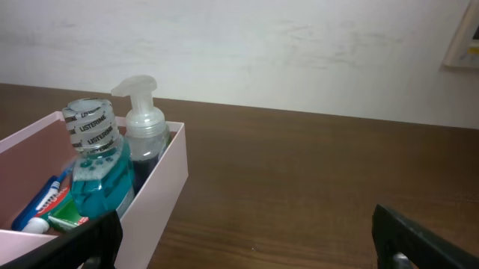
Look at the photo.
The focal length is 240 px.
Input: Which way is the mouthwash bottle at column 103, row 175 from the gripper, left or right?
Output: Left
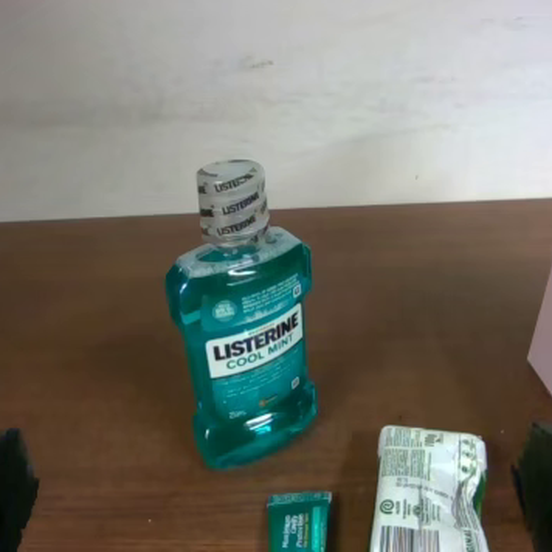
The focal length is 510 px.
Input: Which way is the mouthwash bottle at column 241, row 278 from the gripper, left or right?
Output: Left
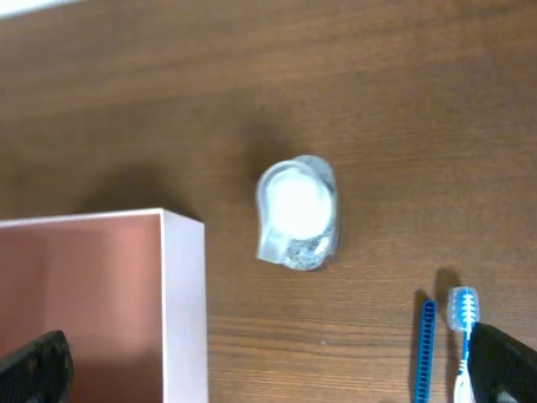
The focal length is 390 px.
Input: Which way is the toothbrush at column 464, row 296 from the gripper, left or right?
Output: Right
